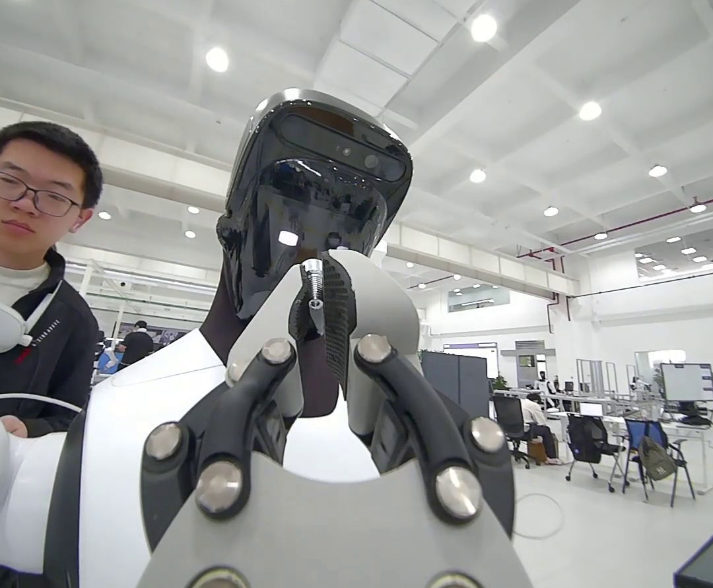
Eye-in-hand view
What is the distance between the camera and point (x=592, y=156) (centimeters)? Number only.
443.4
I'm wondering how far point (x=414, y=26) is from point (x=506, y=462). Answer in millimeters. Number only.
3852
